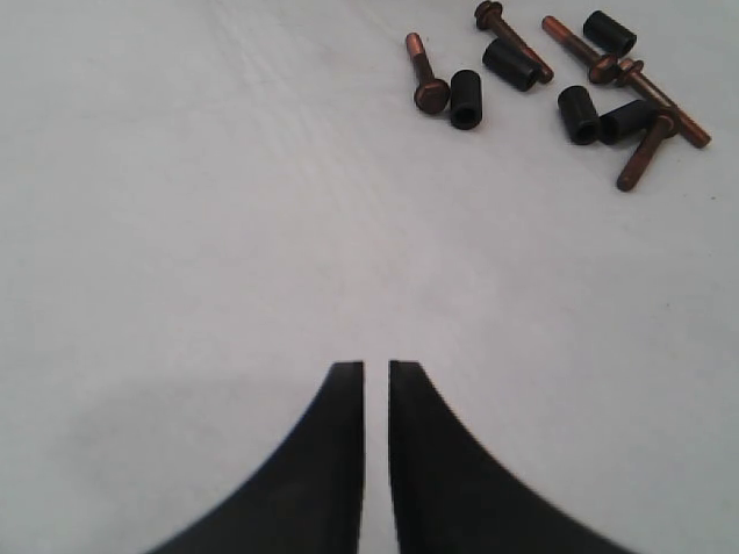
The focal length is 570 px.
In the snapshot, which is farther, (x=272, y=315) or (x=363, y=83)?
(x=363, y=83)

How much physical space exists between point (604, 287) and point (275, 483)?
21.5 cm

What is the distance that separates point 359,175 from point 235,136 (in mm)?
62

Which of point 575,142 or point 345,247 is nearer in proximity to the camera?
point 345,247

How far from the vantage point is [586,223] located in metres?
0.28

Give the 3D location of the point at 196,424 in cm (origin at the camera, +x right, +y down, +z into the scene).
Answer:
(-5.5, 4.7, 18.7)

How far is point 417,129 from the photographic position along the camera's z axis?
0.982 ft

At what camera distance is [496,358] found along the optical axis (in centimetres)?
22.2

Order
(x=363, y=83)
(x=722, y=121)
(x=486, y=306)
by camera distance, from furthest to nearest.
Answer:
1. (x=722, y=121)
2. (x=363, y=83)
3. (x=486, y=306)

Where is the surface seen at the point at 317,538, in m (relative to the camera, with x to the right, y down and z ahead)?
(-0.005, 0.027, 0.062)

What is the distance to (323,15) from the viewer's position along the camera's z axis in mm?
351

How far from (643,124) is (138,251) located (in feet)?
0.89

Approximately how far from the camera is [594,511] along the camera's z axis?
193mm

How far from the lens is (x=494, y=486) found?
0.242 ft

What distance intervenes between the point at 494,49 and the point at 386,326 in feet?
0.68

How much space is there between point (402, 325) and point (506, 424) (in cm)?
5.1

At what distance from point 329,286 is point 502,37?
9.06 inches

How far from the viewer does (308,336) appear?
0.21m

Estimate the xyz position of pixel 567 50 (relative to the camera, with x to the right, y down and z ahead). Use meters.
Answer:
(0.133, -0.152, 0.380)

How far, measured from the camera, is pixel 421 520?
6.9 cm

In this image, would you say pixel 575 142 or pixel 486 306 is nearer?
pixel 486 306

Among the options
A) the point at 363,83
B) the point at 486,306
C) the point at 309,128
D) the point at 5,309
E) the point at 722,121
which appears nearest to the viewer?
the point at 5,309

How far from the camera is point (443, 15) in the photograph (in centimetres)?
37.8
